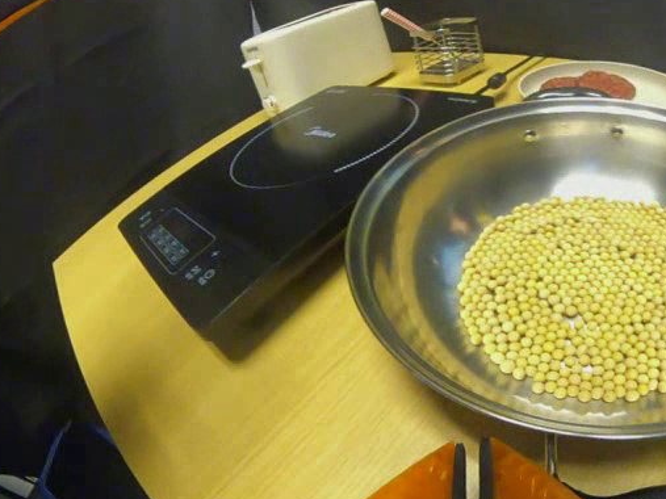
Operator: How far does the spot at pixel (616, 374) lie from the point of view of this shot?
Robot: ~16.9 centimetres
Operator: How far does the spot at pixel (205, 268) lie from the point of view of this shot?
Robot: ~28.9 centimetres
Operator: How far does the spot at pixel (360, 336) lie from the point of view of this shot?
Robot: ~26.6 centimetres
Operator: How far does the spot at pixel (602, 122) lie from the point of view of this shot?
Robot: ~25.5 centimetres
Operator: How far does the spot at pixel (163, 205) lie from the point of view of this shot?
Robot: ~39.6 centimetres
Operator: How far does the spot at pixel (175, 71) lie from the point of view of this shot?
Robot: ~106.7 centimetres
